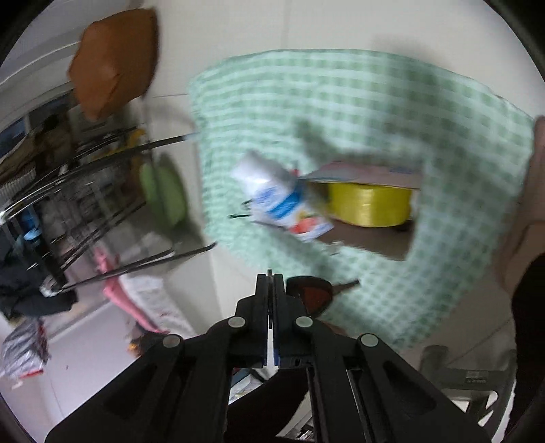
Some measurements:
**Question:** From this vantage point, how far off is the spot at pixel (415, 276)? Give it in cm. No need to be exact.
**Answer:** about 27 centimeters

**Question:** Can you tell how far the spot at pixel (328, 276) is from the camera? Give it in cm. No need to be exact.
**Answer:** about 42 centimeters

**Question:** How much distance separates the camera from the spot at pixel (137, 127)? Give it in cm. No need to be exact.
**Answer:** about 82 centimeters

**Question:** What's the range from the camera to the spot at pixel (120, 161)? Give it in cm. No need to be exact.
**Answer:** about 41 centimeters

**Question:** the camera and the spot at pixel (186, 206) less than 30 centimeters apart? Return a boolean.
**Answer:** false

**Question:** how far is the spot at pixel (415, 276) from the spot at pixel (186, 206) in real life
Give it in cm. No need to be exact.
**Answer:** about 84 centimeters

